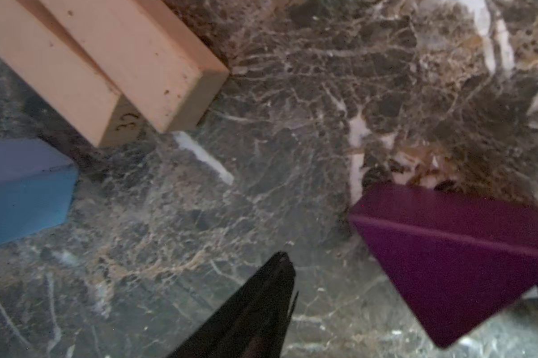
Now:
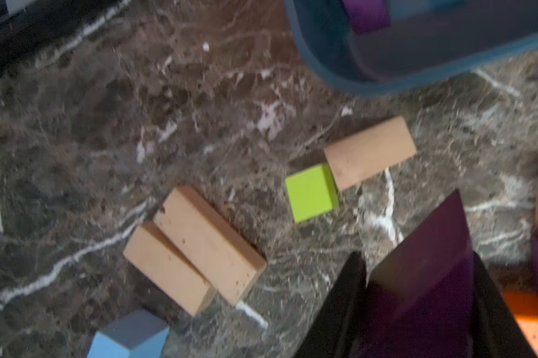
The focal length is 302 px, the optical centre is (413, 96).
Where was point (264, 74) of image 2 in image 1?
out of view
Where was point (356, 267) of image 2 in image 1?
on the gripper
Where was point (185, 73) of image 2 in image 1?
out of view
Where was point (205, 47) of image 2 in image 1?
out of view
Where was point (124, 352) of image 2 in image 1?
out of view
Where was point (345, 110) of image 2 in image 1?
out of view
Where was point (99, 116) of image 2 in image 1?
out of view
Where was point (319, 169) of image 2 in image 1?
out of view
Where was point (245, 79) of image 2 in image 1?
out of view
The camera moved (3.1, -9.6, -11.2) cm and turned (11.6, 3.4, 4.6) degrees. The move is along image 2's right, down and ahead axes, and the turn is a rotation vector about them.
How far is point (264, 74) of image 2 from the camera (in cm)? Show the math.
Match in image 1: out of view, so can't triangulate
Depth ≈ 24.5 cm
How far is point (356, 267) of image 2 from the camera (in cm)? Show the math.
Match in image 1: it moves with the camera, so can't triangulate
Depth ≈ 8.5 cm
